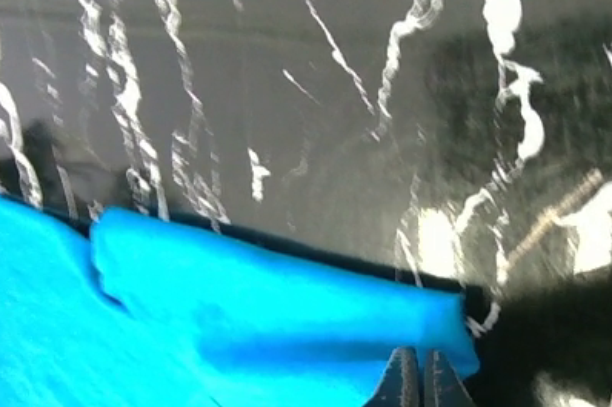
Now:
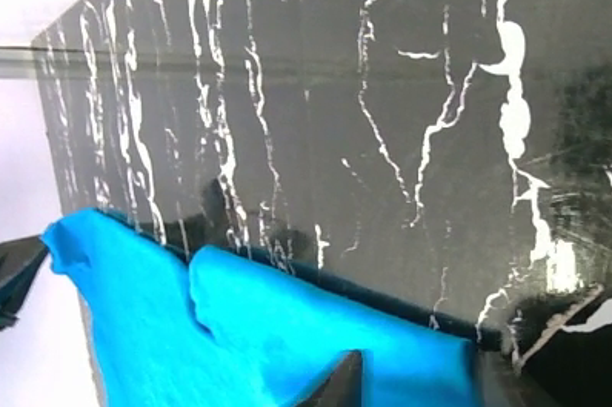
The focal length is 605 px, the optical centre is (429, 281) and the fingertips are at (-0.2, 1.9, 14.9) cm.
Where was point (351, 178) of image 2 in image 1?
[296, 93]
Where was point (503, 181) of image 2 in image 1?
[487, 76]
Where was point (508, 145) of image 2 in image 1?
[492, 34]
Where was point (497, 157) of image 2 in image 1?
[480, 50]
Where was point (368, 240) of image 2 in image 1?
[319, 160]
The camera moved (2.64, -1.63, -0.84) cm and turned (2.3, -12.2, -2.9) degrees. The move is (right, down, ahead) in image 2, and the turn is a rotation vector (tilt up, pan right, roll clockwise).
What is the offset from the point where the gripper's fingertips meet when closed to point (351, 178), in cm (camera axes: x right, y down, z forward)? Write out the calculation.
Same point in image 1: (296, 93)
Lens distortion: small
Corrected for the turn = (296, 93) rotated by (-2.3, 12.2, 2.9) degrees = (436, 120)
Parallax in x = 436 - 351 = 85 px
Pixels from centre = 436 - 429 = 7 px
Depth = (focal length · move right - pixels from centre · move ahead) / parallax = (605 · 2.64 - 7 · (-0.84)) / 85 = (1597.2 - (-5.88)) / 85 = 1603.08 / 85 = 18.9 cm
Right of the camera = (x - centre x) · depth / focal length = (351 - 429) · 18.9 / 605 = -2.4 cm
Down from the camera = (y - centre y) · depth / focal length = (178 - 281) · 18.9 / 605 = -3.2 cm
Offset = (right, down, depth) - fingertips = (-2.4, -3.2, 18.9) - (-0.2, 1.9, 14.9) = (-2.2, -5.1, 4.0) cm
If I closed now, would that point be between the fingertips? no
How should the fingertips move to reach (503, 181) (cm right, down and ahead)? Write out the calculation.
Same point in image 1: (487, 76)
Lens distortion: small
Corrected for the turn = (487, 76) rotated by (-2.3, 12.2, 2.9) degrees = (630, 101)
Parallax in x = 630 - 503 = 127 px
Pixels from centre = 630 - 429 = 201 px
Depth = (focal length · move right - pixels from centre · move ahead) / parallax = (605 · 2.64 - 201 · (-0.84)) / 127 = (1597.2 - (-168.84)) / 127 = 1766.04 / 127 = 13.9 cm
Right of the camera = (x - centre x) · depth / focal length = (503 - 429) · 13.9 / 605 = 1.7 cm
Down from the camera = (y - centre y) · depth / focal length = (181 - 281) · 13.9 / 605 = -2.3 cm
Offset = (right, down, depth) - fingertips = (1.7, -2.3, 13.9) - (-0.2, 1.9, 14.9) = (1.9, -4.2, -1.0) cm
If I closed now, would that point be between the fingertips? no
